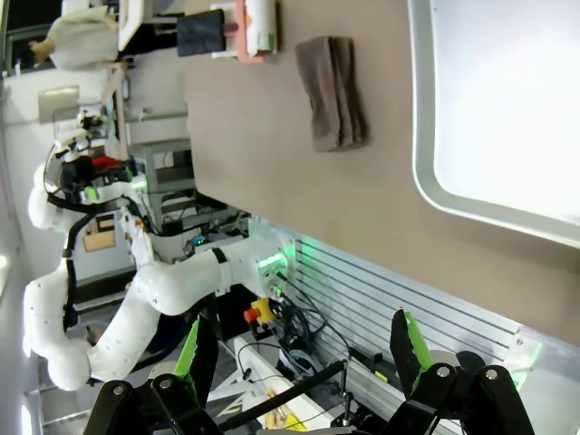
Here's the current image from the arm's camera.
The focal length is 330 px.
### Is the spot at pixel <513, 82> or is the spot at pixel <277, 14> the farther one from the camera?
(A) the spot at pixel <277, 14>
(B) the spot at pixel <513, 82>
A

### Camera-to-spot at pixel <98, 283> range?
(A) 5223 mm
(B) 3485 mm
A

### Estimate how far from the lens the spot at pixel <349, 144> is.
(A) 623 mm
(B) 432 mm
B

